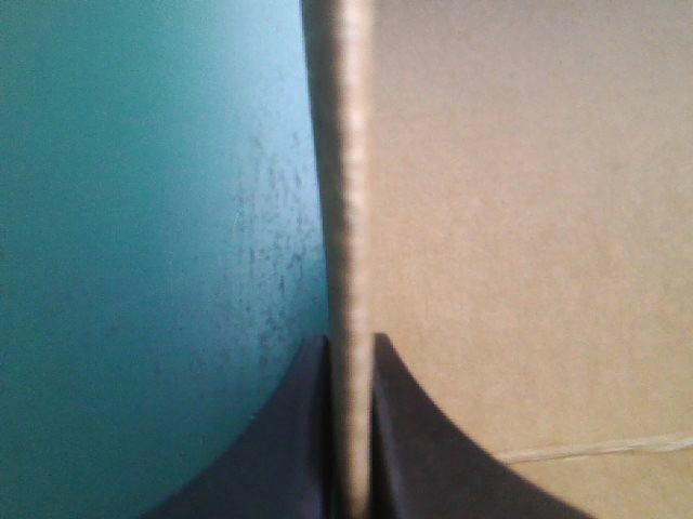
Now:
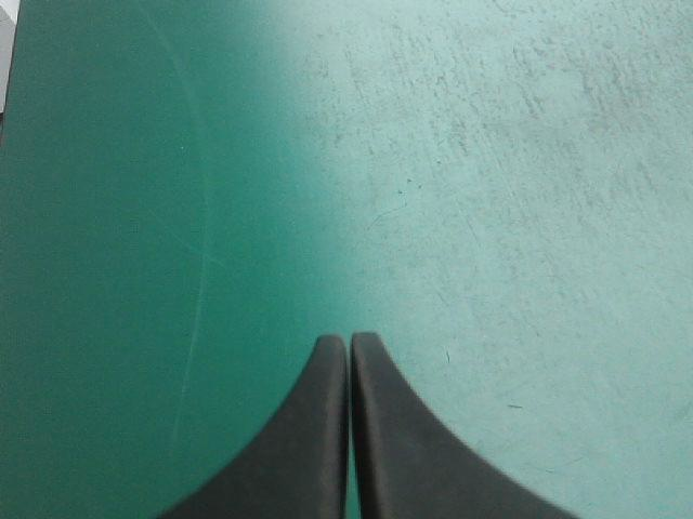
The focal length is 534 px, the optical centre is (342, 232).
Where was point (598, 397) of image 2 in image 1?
out of view
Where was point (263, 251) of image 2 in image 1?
out of view
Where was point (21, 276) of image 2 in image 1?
out of view
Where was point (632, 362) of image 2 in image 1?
out of view
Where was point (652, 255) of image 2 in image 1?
out of view
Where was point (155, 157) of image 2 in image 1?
out of view
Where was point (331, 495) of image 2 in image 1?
on the gripper
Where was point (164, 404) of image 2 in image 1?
out of view
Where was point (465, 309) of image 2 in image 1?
out of view
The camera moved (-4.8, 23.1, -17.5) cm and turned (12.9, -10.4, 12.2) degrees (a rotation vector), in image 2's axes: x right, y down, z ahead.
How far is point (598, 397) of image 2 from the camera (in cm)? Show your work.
In image 1: out of view, so can't triangulate
Depth by eye: about 34.3 cm
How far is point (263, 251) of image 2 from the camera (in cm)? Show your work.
In image 1: out of view, so can't triangulate
Depth by eye: about 43.0 cm
